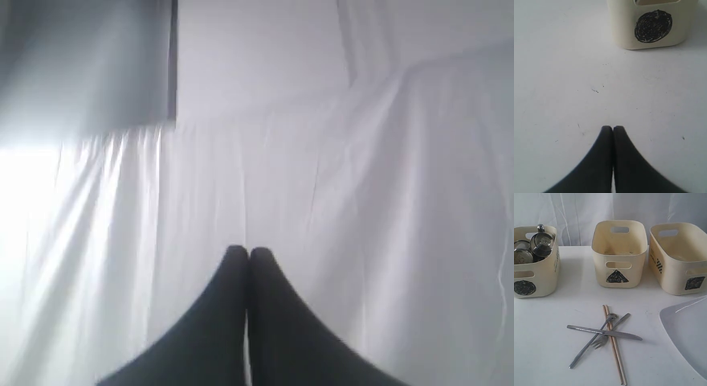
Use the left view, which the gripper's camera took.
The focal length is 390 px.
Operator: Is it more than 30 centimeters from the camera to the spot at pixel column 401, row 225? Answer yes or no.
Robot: yes
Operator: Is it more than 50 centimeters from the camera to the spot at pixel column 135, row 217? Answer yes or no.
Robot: yes
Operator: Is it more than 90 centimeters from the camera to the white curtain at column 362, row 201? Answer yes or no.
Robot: no
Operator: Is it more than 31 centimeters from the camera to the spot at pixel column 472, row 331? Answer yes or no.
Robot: yes
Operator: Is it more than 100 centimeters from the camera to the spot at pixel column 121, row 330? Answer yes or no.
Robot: no
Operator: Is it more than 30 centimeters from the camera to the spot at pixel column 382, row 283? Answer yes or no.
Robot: yes
